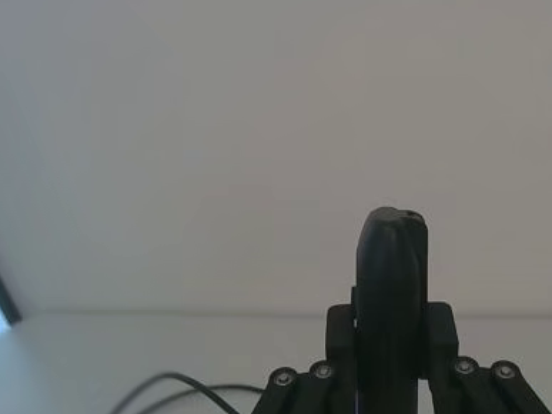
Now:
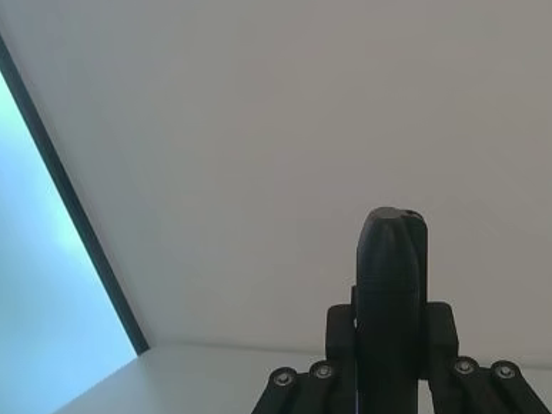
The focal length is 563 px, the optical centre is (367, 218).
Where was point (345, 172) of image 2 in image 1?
[226, 148]
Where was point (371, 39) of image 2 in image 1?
[251, 27]
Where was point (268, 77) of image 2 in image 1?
[153, 55]
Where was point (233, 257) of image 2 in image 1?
[114, 228]
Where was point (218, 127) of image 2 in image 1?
[101, 100]
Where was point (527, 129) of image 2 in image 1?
[385, 116]
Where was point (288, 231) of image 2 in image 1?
[171, 203]
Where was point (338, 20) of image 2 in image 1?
[221, 7]
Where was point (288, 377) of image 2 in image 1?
on the gripper
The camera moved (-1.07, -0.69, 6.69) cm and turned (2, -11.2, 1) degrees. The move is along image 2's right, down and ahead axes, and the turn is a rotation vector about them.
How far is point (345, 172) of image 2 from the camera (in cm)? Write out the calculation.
Match in image 1: (226, 148)
Lens distortion: small
With the camera's turn undone = (226, 148) rotated by (-2, 11.2, -1) degrees = (338, 171)
Parallax in x = 338 - 345 = -7 px, too small to triangulate
Depth by eye ~ 58.5 cm
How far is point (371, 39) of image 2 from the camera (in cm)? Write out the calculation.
Match in image 1: (251, 27)
Lens distortion: small
With the camera's turn undone = (251, 27) rotated by (-2, 11.2, -1) degrees = (360, 53)
Parallax in y = 53 - 39 = 14 px
Pixels from centre = 53 - 218 = -165 px
Depth = (focal length * move down - pixels from centre * move ahead) / parallax = (563 * (-0.69) - (-165) * 6.69) / 14 = (-388.47 - (-1103.85)) / 14 = 715.38 / 14 = 51.1 cm
